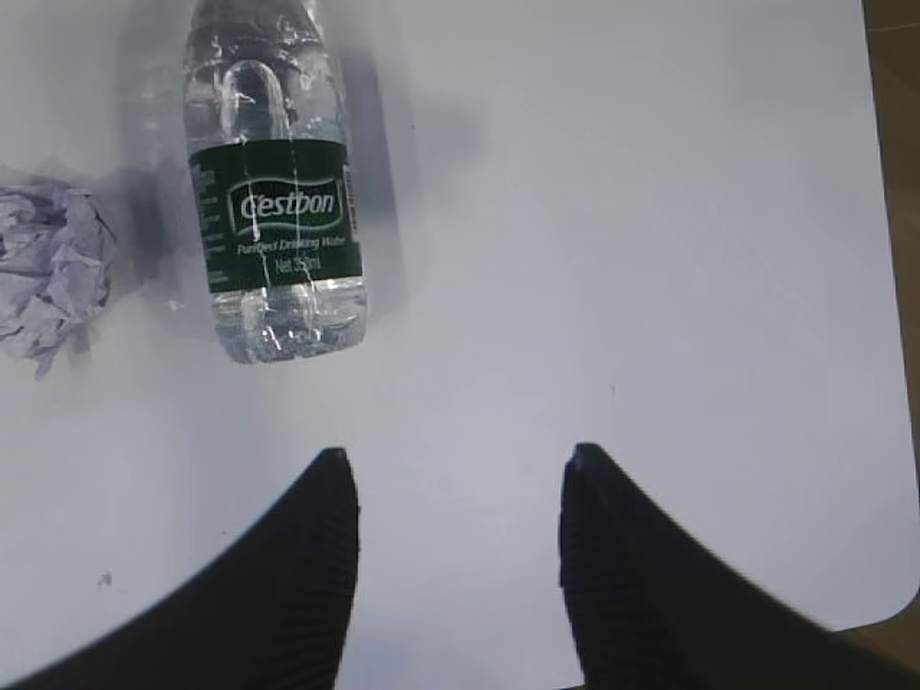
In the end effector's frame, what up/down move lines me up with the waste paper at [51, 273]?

Down: 0.8 in.

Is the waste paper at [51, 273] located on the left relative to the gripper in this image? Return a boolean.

True

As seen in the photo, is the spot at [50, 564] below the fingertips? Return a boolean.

True.

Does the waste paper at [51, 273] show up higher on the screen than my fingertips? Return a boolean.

True.

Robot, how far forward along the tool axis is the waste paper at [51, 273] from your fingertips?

6.0 in.

